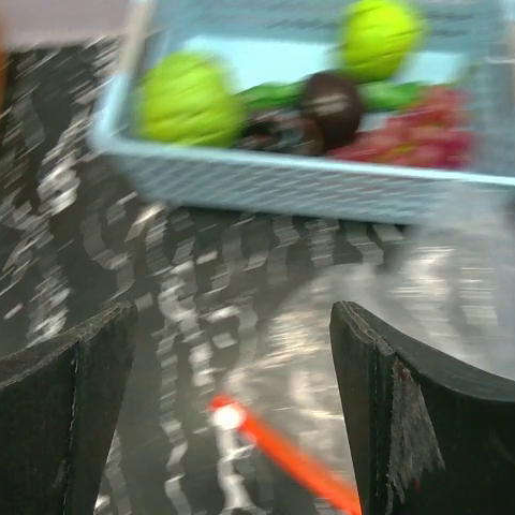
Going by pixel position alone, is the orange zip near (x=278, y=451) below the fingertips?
Yes.

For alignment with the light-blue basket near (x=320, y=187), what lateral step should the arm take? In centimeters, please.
About 5.5 centimeters right, I think.

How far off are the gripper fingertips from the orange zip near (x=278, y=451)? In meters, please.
0.162 meters, roughly.

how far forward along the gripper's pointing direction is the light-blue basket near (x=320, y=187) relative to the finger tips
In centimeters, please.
About 14.4 centimeters.

